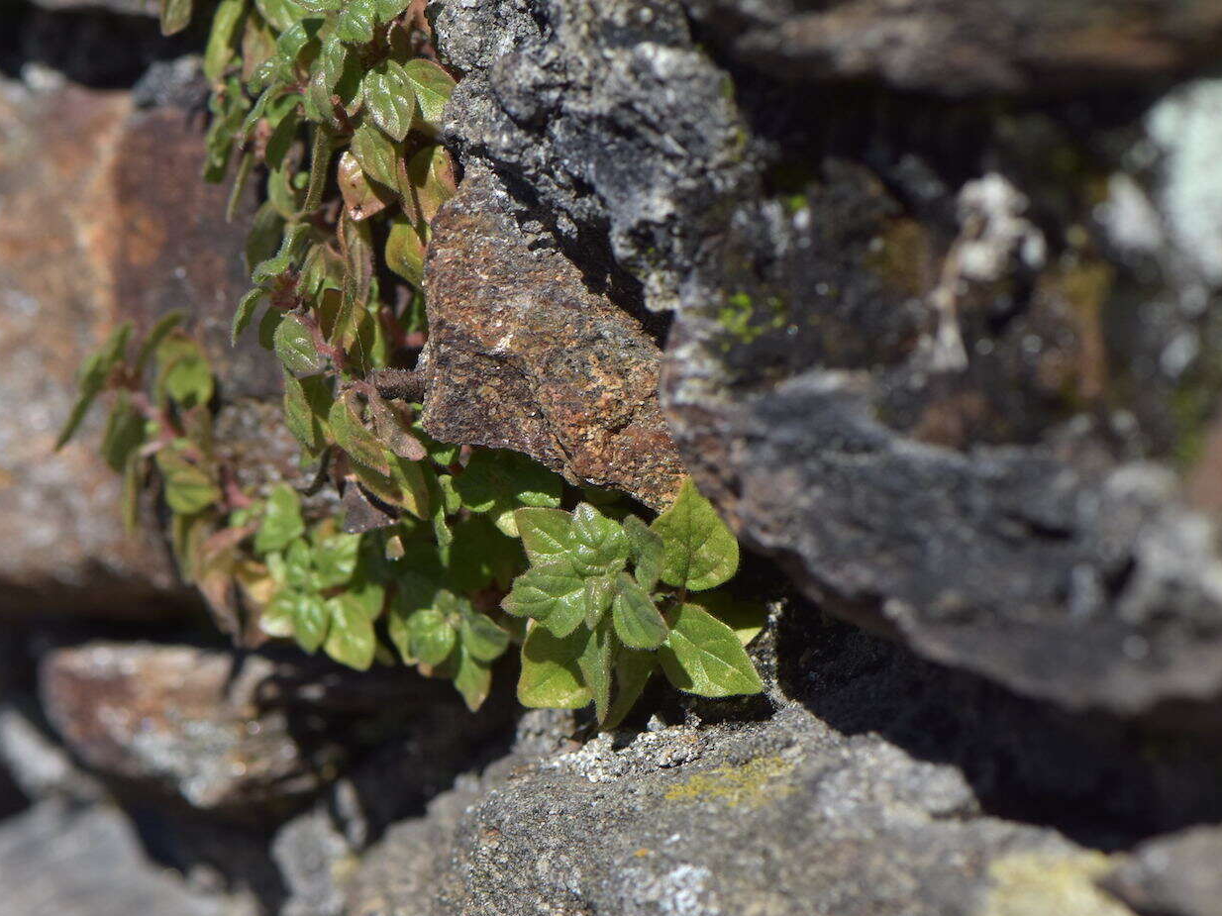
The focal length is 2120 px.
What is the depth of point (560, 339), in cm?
39.7
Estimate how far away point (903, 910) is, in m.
0.345
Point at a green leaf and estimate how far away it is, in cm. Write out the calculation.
Location: (694, 543)
Edge pixels: (683, 483), (707, 587)
Size in pixels = √((707 - 683)² + (587 - 483)²) = 107 px
Actual size ≈ 2.0 cm
Depth = focal length × actual size / size in pixels = 2120 × 2.0 / 107 = 39.6 cm
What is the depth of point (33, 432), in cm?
53.6
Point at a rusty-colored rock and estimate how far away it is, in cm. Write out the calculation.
Location: (539, 352)
Edge pixels: (437, 217), (658, 505)
Size in pixels = √((658 - 437)² + (505 - 217)²) = 363 px
Actual size ≈ 6.8 cm
Depth = focal length × actual size / size in pixels = 2120 × 6.8 / 363 = 39.7 cm
